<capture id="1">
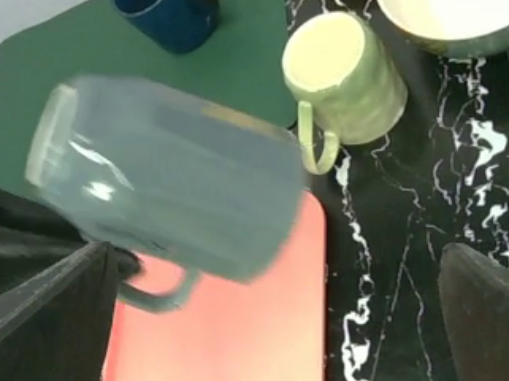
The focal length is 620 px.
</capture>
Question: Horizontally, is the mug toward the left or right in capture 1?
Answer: Right.

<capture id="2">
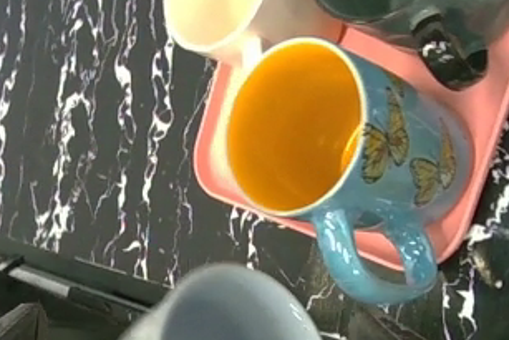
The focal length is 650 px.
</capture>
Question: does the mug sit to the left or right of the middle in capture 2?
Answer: Right.

